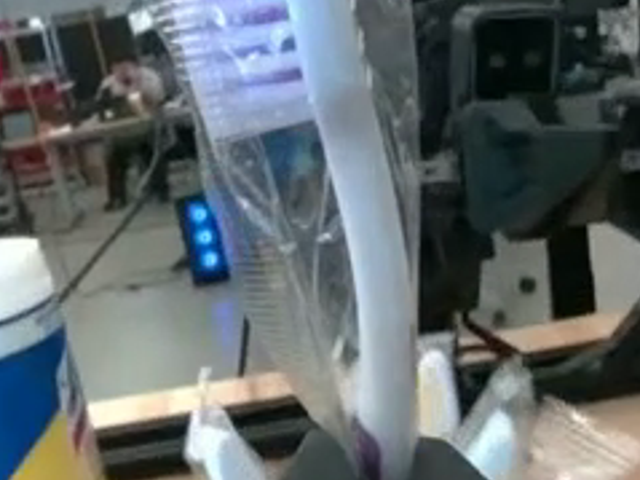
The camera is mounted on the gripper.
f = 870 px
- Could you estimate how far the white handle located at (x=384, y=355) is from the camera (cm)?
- I'd say 9.9cm.
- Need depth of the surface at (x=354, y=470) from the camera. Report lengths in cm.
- 9.4cm or so.
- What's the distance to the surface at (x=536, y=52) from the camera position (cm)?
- Maybe 42.9cm.
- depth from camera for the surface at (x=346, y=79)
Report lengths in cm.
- The camera is 10.0cm from the surface at (x=346, y=79).
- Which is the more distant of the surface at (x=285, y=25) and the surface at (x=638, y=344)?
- The surface at (x=638, y=344) is deeper.
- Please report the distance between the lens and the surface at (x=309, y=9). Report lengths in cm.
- Depth: 9.9cm.
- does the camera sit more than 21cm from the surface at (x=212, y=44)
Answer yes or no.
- No.
